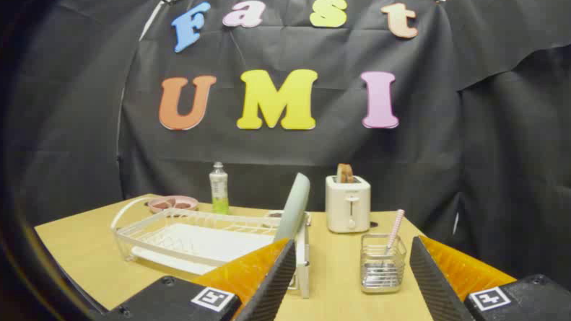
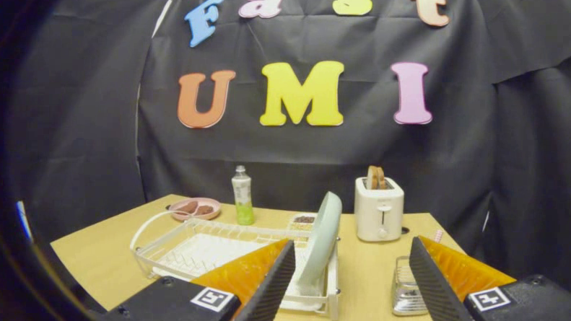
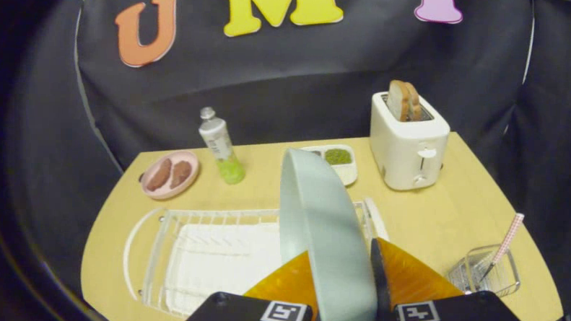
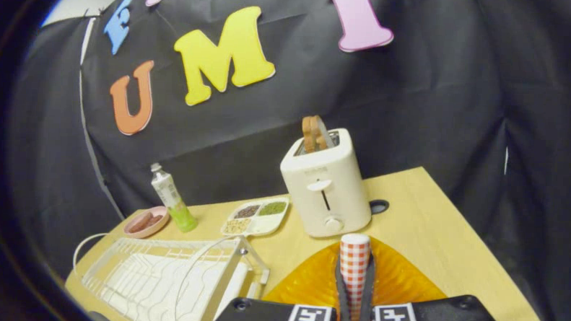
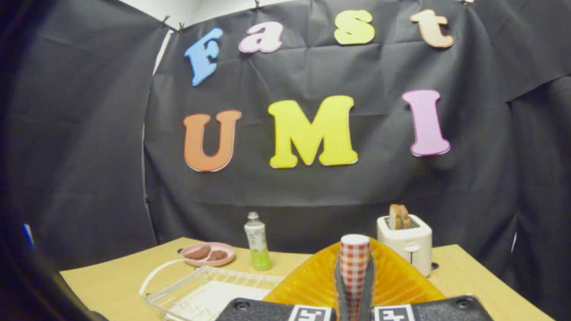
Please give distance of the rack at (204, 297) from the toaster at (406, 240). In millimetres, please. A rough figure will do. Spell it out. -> Five hundred nine millimetres
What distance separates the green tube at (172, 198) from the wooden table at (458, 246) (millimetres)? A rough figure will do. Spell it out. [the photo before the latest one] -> Six hundred thirty-one millimetres
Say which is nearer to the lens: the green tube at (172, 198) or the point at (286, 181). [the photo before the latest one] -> The point at (286, 181)
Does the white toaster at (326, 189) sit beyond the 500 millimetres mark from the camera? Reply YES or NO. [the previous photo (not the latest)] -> NO
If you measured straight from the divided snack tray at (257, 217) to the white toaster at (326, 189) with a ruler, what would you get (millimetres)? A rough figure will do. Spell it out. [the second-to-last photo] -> Two hundred fifty-six millimetres
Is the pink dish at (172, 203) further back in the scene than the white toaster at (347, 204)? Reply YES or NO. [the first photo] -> YES
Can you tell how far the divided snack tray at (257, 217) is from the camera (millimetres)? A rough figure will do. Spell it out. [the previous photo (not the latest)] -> Five hundred forty millimetres
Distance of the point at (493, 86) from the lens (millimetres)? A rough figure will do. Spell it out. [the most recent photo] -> Six hundred sixty-one millimetres
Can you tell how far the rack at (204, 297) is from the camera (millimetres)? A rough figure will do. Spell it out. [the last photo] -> Four hundred thirty-two millimetres
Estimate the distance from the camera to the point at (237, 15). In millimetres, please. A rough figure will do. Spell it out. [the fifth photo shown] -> One thousand fifty-four millimetres
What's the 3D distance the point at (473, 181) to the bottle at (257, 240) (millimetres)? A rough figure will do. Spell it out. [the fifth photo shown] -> Eight hundred fifty-one millimetres
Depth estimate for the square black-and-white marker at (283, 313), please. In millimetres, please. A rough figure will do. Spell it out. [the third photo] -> Sixty-five millimetres
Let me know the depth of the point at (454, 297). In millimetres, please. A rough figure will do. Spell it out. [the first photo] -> Fifty-six millimetres
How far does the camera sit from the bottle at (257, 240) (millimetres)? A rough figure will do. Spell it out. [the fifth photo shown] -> Six hundred fifty millimetres
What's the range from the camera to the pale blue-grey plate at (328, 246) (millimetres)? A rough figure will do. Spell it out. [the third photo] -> Ninety-one millimetres
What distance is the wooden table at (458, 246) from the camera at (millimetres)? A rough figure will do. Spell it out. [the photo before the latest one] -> Two hundred thirty-eight millimetres
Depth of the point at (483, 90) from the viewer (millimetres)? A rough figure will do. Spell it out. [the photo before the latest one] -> Four hundred ninety-nine millimetres
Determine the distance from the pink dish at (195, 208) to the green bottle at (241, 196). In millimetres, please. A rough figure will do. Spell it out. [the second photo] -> Two hundred fifty-five millimetres
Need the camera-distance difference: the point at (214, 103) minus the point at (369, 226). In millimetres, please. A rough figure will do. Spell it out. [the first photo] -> Three hundred ninety millimetres
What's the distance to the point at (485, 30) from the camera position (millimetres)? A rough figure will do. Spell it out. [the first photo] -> Five hundred twenty-eight millimetres
